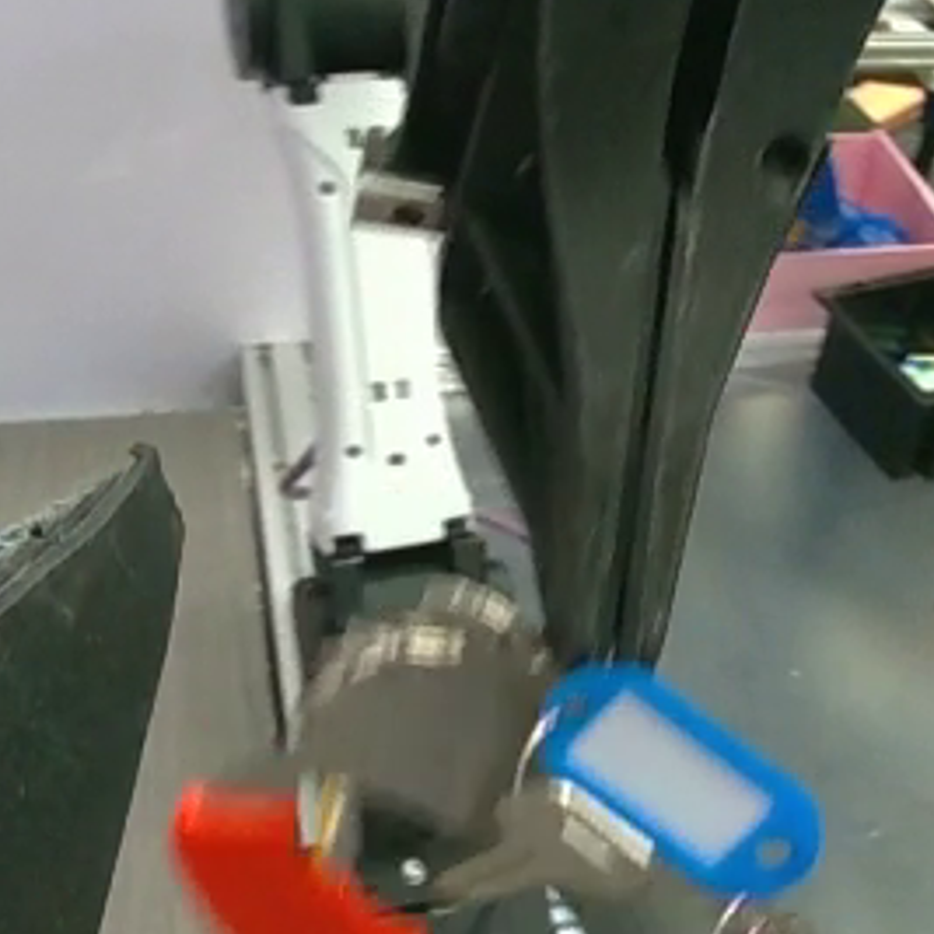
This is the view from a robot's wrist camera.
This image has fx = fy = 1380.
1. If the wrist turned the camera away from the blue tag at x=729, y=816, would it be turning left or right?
Left.
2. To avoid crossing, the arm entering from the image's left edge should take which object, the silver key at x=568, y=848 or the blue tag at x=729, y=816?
The silver key.
